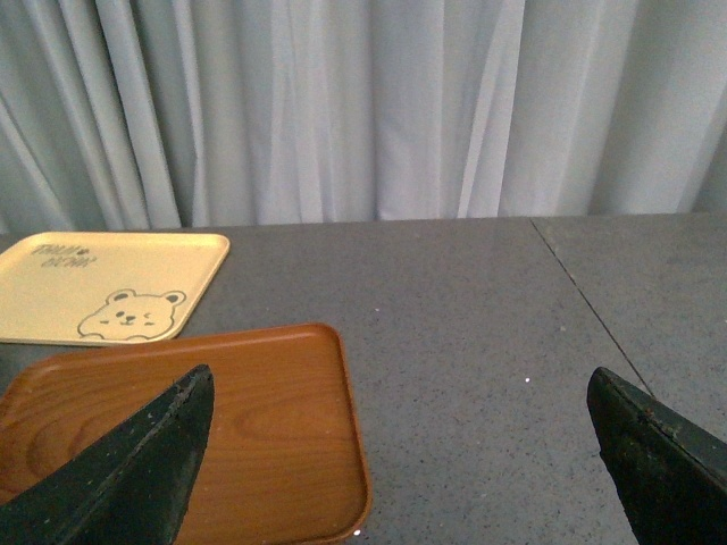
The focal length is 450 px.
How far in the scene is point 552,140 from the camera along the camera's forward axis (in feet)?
2.015

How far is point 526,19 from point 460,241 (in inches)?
11.19

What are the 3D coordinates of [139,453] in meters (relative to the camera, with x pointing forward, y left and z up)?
(0.072, 0.036, -0.028)

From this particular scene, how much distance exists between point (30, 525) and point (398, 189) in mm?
628

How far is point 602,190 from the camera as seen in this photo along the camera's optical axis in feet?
2.319

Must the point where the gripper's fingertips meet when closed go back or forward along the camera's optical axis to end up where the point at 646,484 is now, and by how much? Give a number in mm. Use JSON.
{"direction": "back", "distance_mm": 19}

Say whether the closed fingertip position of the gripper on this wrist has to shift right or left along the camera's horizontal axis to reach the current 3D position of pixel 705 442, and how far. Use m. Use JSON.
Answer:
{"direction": "right", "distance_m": 0.049}

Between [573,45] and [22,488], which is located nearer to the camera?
[22,488]

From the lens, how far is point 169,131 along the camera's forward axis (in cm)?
62.6

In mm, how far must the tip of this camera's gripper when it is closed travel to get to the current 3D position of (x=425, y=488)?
272

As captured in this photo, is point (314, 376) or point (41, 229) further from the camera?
point (41, 229)

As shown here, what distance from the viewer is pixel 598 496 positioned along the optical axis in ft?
1.075

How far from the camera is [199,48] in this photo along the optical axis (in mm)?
557

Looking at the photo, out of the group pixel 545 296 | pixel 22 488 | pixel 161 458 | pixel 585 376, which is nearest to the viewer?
pixel 161 458

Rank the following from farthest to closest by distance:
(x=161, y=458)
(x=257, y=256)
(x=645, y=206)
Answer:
(x=645, y=206) > (x=257, y=256) > (x=161, y=458)

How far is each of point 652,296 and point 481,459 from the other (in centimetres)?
32.7

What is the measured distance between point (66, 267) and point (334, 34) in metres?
0.464

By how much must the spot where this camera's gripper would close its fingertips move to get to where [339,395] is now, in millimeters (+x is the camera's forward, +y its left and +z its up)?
(307, 30, -84)

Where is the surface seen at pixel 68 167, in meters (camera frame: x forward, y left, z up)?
(0.652, 0.429, 0.161)

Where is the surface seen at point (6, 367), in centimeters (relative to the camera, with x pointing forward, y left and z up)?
(44.7, 35.7, -9.0)

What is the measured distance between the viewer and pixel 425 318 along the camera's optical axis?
49.9 centimetres

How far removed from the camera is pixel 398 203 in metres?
0.673

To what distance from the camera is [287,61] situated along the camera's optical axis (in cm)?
55.2

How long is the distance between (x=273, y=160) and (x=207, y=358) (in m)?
0.301

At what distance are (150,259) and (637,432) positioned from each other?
634 mm

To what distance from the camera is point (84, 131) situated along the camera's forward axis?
0.598 meters

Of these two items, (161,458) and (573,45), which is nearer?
(161,458)
